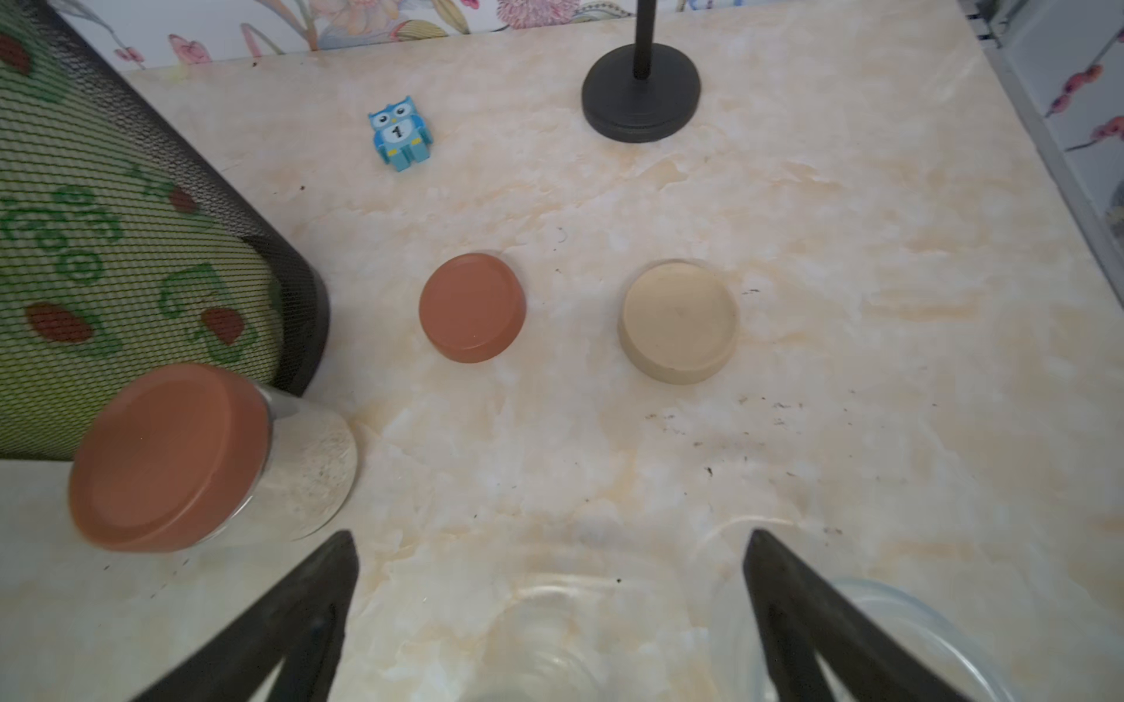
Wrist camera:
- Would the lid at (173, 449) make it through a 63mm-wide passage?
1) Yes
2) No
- 2
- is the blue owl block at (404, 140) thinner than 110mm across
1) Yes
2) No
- 1
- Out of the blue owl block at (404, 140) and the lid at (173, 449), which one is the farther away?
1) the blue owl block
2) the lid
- 1
